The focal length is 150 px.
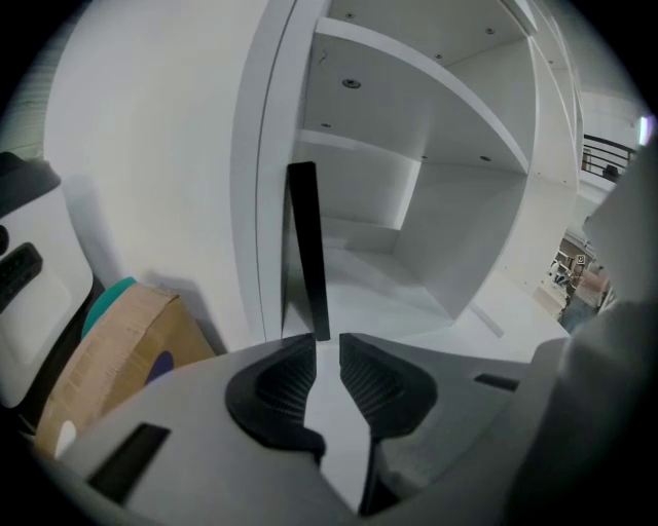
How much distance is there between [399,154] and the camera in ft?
0.962

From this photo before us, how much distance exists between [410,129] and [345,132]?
0.113 metres

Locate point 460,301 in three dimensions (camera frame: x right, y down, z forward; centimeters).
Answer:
(20.5, 6.5, 19.5)

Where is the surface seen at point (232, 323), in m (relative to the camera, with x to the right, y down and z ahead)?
(-0.324, 0.214, 0.455)

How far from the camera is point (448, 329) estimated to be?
0.202 meters

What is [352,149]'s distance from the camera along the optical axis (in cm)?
27.7

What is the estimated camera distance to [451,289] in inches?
8.38

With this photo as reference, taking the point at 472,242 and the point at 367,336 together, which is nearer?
the point at 367,336

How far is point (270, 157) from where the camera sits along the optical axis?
0.225 feet

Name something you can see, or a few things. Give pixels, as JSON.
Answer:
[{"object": "shelf", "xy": [433, 102]}]

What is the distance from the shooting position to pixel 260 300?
0.114m

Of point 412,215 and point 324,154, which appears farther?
point 412,215

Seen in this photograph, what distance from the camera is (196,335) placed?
31.5 centimetres

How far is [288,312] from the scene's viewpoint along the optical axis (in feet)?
0.579

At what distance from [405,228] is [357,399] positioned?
34.6cm

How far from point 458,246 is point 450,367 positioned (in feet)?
0.763

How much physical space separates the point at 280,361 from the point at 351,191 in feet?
1.092

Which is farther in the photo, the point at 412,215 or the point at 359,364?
the point at 412,215
